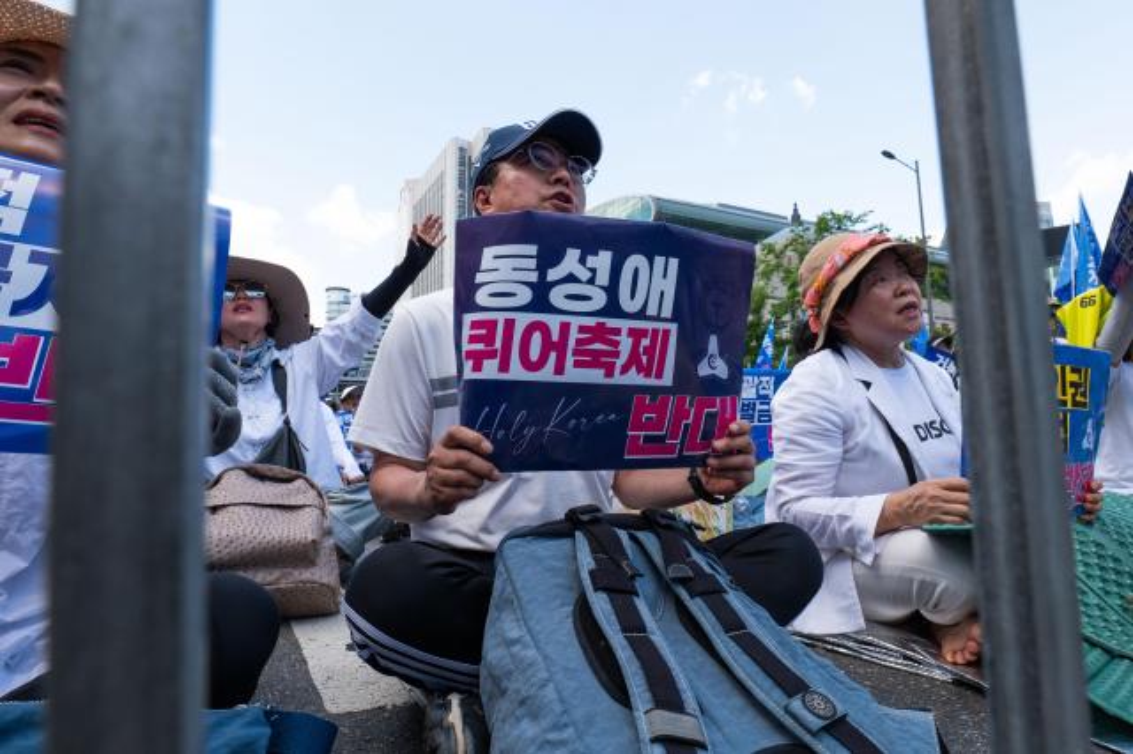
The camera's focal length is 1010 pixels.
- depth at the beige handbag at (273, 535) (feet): 6.7
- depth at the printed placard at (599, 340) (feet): 4.4
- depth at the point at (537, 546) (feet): 4.5
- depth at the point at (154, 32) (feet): 2.1
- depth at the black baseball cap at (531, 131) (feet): 5.5
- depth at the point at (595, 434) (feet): 4.5
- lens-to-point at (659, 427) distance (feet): 4.6
